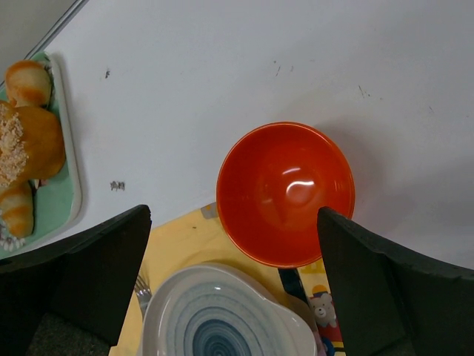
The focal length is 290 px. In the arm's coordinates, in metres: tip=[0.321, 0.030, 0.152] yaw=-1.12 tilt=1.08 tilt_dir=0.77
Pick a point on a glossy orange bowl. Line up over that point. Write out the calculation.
Glossy orange bowl: pixel (285, 170)
Spot straight below the gripper: (302, 212)
Gap right in the image ≈ -0.013 m
Gap up in the image ≈ 0.036 m
Image right, in the arm's axes = (cos(yaw), sin(yaw)) = (cos(-1.12), sin(-1.12)) = (0.436, -0.900)
Image up, in the arm's axes = (-sin(yaw), cos(yaw)) = (0.900, 0.436)
Move = gap right × image right + gap up × image up = -0.013 × (0.436, -0.900) + 0.036 × (0.900, 0.436) = (0.027, 0.027) m
Target = tip + move = (0.321, 0.030) + (0.027, 0.027) = (0.348, 0.057) m
Distance to move = √(0.027² + 0.027²) = 0.038 m
Lined up to begin with (within 0.02 m)? 0.038 ≥ 0.02, so no
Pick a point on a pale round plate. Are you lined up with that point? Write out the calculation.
Pale round plate: pixel (209, 311)
Spot straight below the gripper: (302, 212)
Gap right in the image ≈ -0.106 m
Gap up in the image ≈ -0.101 m
Image right, in the arm's axes = (cos(yaw), sin(yaw)) = (cos(-1.12), sin(-1.12)) = (0.436, -0.900)
Image up, in the arm's axes = (-sin(yaw), cos(yaw)) = (0.900, 0.436)
Move = gap right × image right + gap up × image up = -0.106 × (0.436, -0.900) + (-0.101) × (0.900, 0.436) = (-0.137, 0.051) m
Target = tip + move = (0.321, 0.030) + (-0.137, 0.051) = (0.184, 0.081) m
Distance to move = √((-0.137)² + 0.051²) = 0.146 m
Lined up (within 0.02 m)? 0.146 ≥ 0.02, so no
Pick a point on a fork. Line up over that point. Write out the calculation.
Fork: pixel (142, 288)
Spot straight below the gripper: (302, 212)
Gap right in the image ≈ -0.211 m
Gap up in the image ≈ -0.094 m
Image right, in the arm's axes = (cos(yaw), sin(yaw)) = (cos(-1.12), sin(-1.12)) = (0.436, -0.900)
Image up, in the arm's axes = (-sin(yaw), cos(yaw)) = (0.900, 0.436)
Move = gap right × image right + gap up × image up = -0.211 × (0.436, -0.900) + (-0.094) × (0.900, 0.436) = (-0.177, 0.149) m
Target = tip + move = (0.321, 0.030) + (-0.177, 0.149) = (0.144, 0.179) m
Distance to move = √((-0.177)² + 0.149²) = 0.231 m
Lined up to begin with (within 0.02 m)? 0.231 ≥ 0.02, so no
